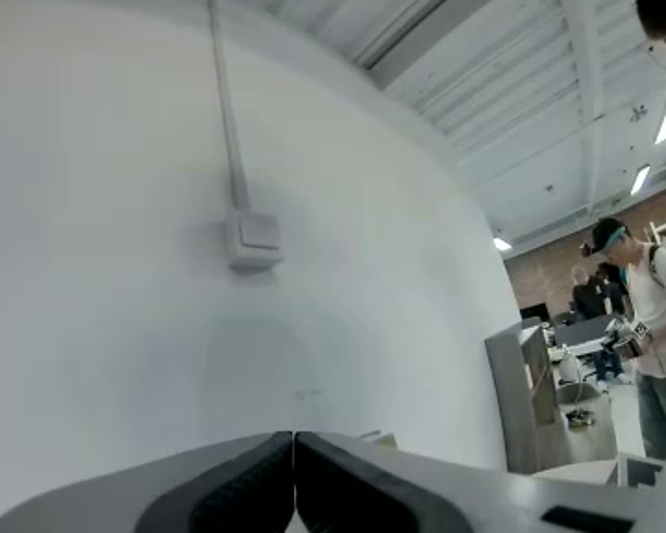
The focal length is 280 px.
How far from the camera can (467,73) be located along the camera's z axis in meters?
1.36

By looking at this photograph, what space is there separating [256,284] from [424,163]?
1222 millimetres

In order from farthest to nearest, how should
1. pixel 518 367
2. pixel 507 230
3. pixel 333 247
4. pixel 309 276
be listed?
pixel 507 230 > pixel 518 367 > pixel 333 247 > pixel 309 276

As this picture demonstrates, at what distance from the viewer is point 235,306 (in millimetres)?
391

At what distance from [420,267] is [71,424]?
0.88 metres

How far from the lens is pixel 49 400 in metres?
0.18

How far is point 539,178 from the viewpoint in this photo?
231.6 cm

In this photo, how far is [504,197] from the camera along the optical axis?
249.7 cm

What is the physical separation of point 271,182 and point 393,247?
1.294ft

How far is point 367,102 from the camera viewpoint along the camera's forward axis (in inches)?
46.28

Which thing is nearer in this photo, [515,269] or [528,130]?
[528,130]

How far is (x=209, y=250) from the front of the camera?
1.294ft

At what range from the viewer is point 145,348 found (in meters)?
0.28

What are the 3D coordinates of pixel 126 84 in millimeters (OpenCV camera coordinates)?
(-366, -355, 393)

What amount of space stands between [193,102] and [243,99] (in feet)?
0.48

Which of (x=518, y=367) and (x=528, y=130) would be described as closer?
(x=518, y=367)

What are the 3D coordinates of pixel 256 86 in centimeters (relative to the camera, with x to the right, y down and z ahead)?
(-18.6, -47.9, 65.8)

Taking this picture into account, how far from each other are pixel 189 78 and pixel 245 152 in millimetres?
226

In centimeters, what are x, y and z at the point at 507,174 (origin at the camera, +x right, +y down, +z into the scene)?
(148.7, -79.0, 220.7)

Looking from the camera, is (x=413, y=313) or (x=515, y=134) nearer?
(x=413, y=313)

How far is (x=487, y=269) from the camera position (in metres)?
1.49

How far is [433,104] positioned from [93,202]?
5.899 ft

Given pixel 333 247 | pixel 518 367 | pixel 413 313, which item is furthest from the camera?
pixel 518 367
